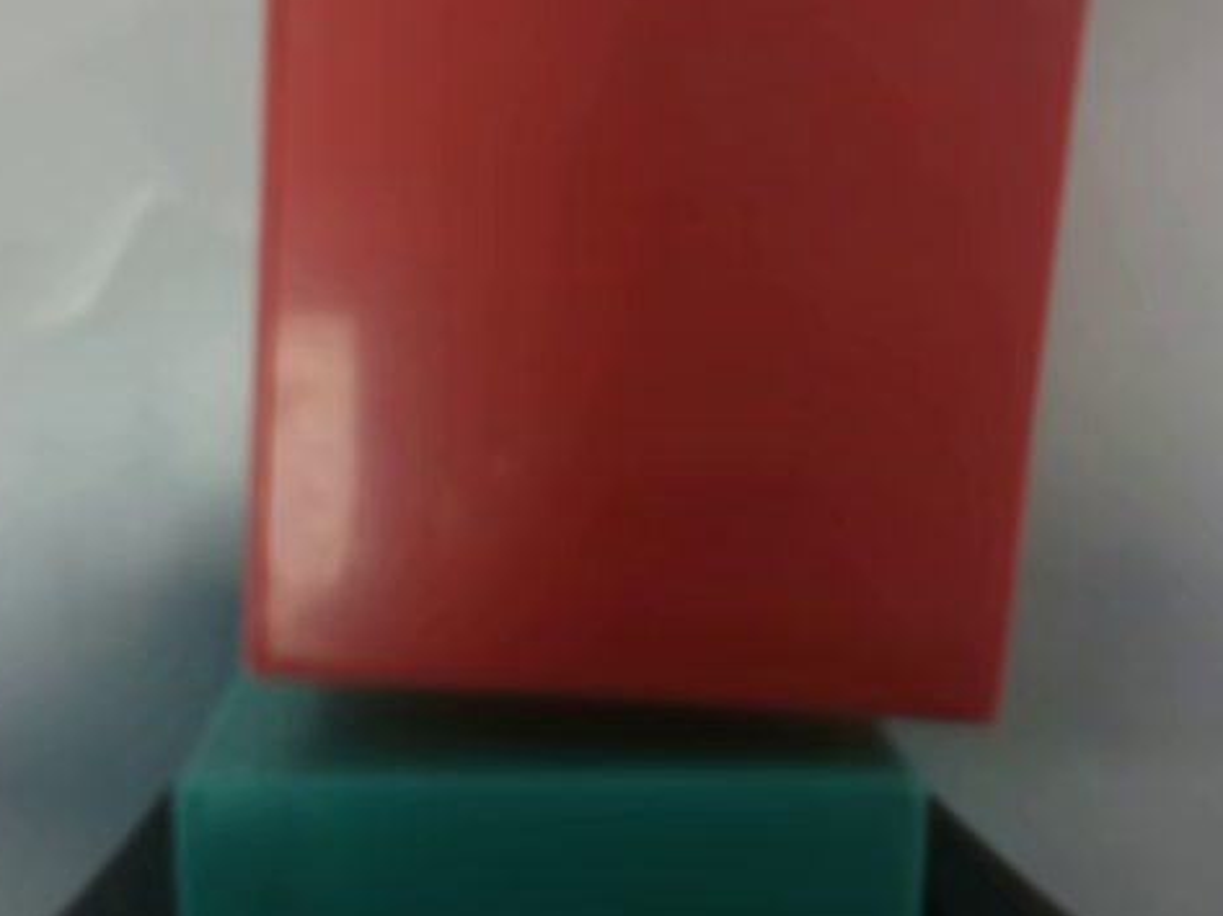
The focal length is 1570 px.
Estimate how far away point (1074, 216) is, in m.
0.114
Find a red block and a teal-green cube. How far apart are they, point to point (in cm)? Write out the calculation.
Red block: pixel (660, 221), depth ≈ 8.3 cm
Teal-green cube: pixel (420, 875), depth ≈ 9.7 cm
Difference across the image ≈ 4.0 cm
Depth difference = 9.7 − 8.3 = 1.4 cm
Straight-line distance = √(difference across the image² + depth difference²) = √(4.0² + 1.4²) = 4.2 cm
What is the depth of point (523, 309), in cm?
8.4
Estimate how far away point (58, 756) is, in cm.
12.5
